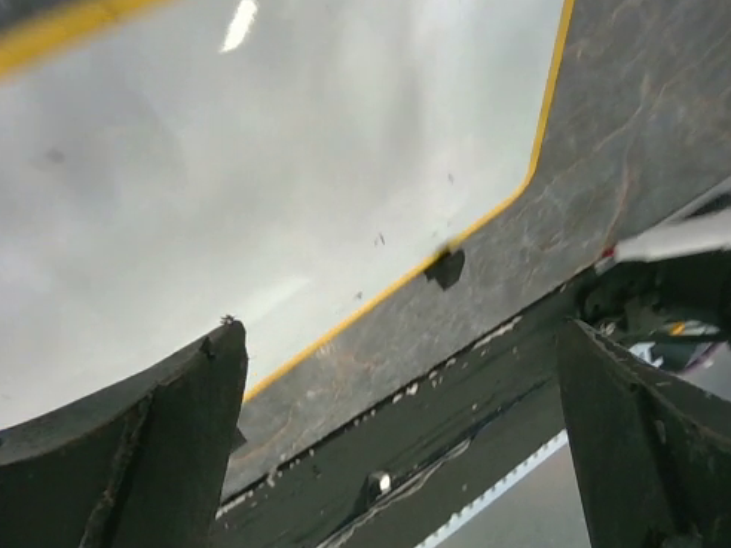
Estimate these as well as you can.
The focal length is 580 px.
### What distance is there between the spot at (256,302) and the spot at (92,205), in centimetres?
8.8 centimetres

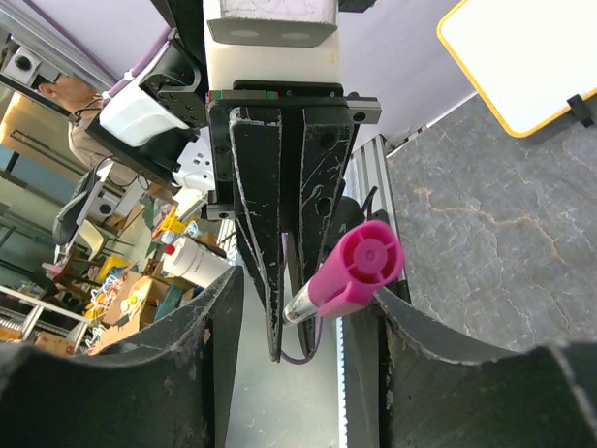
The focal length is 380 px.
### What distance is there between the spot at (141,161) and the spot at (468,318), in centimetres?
44.6 centimetres

